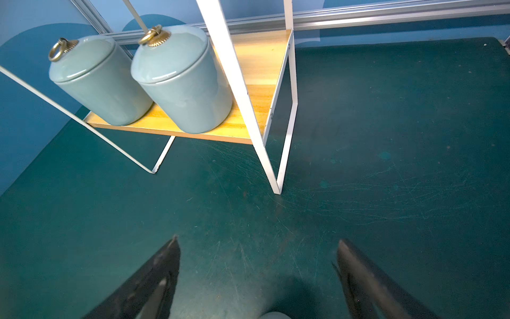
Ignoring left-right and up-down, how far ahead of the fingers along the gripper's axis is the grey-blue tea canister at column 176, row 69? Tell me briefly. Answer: Roughly 4.1 inches ahead of the tips.
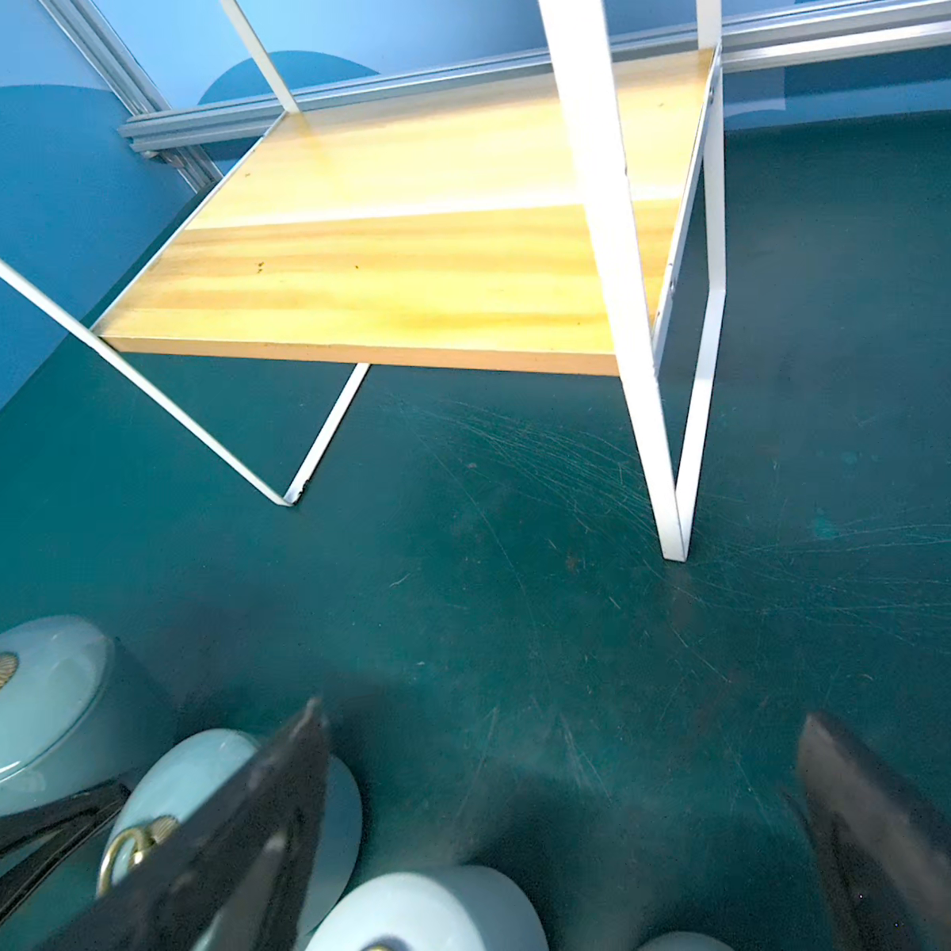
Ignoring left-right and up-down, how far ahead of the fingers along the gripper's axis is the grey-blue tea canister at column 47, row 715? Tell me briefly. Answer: Roughly 3.9 inches ahead of the tips.
